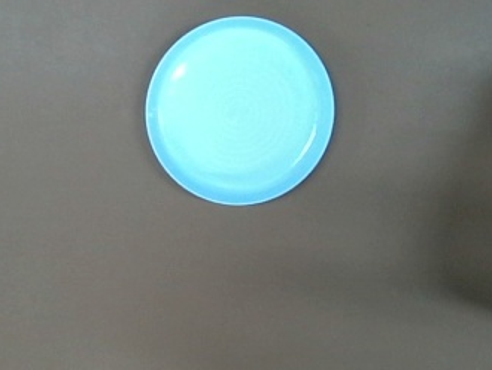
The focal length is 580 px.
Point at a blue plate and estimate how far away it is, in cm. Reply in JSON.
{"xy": [242, 105], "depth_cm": 58.3}
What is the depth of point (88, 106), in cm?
60.3
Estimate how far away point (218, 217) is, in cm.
61.2
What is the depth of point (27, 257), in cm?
63.7
